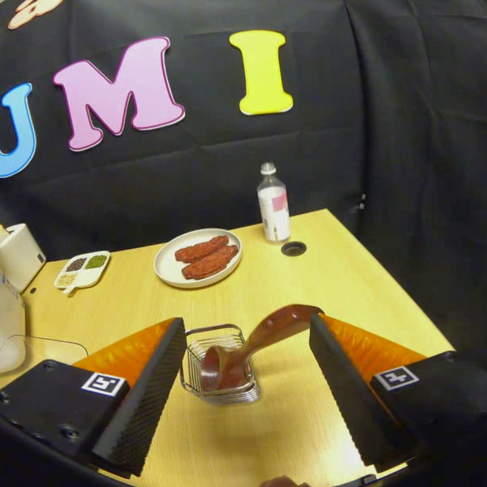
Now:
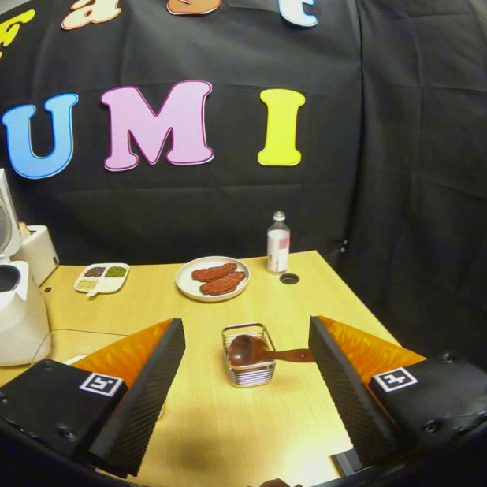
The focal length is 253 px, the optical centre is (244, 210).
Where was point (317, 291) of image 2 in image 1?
[328, 261]
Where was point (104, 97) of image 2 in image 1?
[56, 77]
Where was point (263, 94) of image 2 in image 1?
[233, 38]
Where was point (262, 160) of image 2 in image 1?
[245, 109]
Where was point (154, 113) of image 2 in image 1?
[110, 80]
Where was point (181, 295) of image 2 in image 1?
[161, 283]
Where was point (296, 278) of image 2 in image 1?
[303, 247]
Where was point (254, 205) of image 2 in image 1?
[246, 162]
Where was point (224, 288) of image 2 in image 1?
[211, 268]
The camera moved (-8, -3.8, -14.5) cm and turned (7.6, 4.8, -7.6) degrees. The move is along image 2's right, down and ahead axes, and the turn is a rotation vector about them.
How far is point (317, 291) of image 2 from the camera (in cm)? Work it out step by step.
Same point in image 1: (328, 261)
Lens distortion: too large to triangulate
Estimated depth ≈ 59.9 cm
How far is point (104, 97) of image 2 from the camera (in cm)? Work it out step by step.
Same point in image 1: (56, 77)
Lens distortion: too large to triangulate
Estimated depth ≈ 63.1 cm
